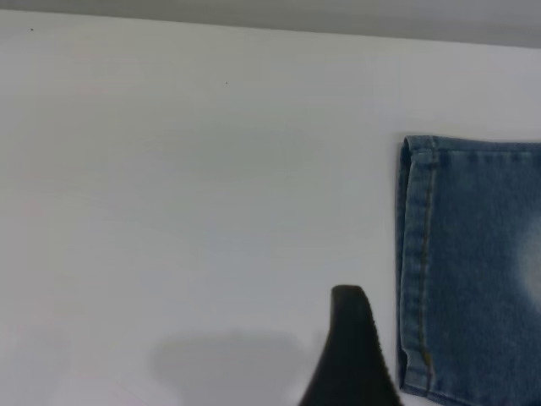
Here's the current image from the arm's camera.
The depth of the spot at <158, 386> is 345 millimeters.
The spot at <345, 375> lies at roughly 88 millimeters from the camera.
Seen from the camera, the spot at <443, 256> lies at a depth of 378 millimeters.
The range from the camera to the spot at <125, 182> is 389 millimeters.
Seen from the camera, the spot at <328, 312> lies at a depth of 369 millimeters.
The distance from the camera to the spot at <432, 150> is 399 millimeters.
